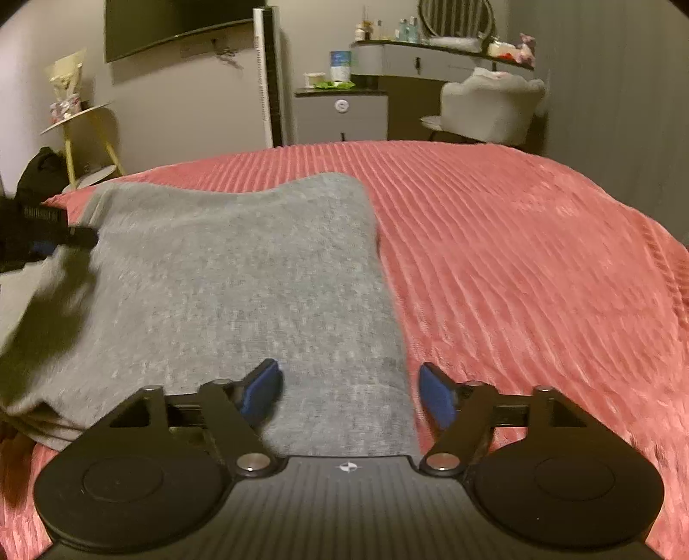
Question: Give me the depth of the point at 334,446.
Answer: From the lens, the point at 334,446 is about 12.5 cm away.

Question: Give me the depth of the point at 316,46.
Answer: From the lens, the point at 316,46 is about 136.1 cm away.

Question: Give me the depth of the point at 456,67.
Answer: From the lens, the point at 456,67 is about 118.4 cm away.

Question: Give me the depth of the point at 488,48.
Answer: From the lens, the point at 488,48 is about 134.8 cm away.

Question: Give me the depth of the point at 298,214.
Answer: From the lens, the point at 298,214 is about 25.8 cm away.

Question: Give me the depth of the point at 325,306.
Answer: From the lens, the point at 325,306 is about 19.0 cm away.

